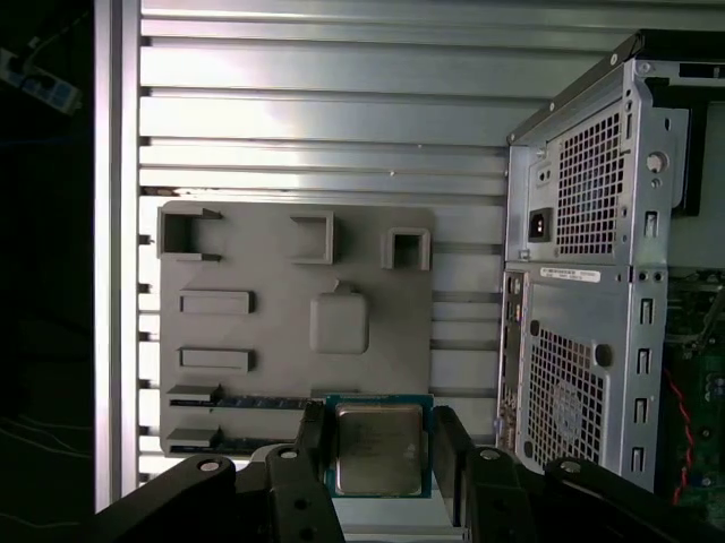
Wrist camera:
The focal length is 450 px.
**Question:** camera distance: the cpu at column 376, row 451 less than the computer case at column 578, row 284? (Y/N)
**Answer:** Y.

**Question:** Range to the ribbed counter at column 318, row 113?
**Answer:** Depth: 36.0cm.

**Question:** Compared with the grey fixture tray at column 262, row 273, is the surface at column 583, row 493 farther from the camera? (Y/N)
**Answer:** N.

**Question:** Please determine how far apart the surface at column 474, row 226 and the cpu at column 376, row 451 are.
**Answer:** It's about 25.0cm.

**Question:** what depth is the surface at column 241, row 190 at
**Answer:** The camera is 36.5cm from the surface at column 241, row 190.

